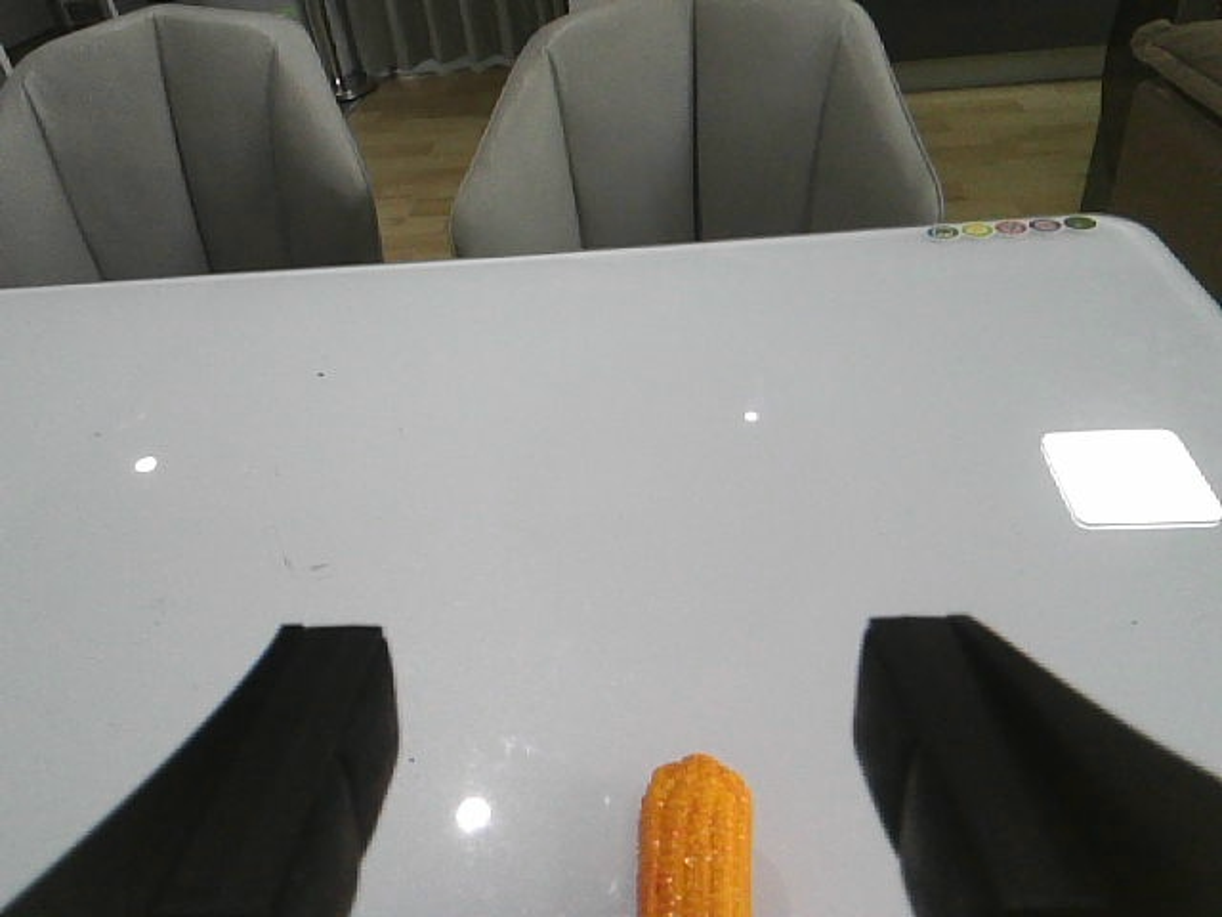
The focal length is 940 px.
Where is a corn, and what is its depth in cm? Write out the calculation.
Position in the image: (694, 874)
Endpoints: (640, 835), (751, 835)
Size in the image = 751 - 640 = 111 px
Actual size ≈ 4.3 cm
Distance from the camera = focal length · actual size / size in the image = 940 · 4.3 / 111 = 36.4 cm
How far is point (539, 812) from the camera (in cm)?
42.7
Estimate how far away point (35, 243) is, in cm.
110.5
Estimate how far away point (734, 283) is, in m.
0.783
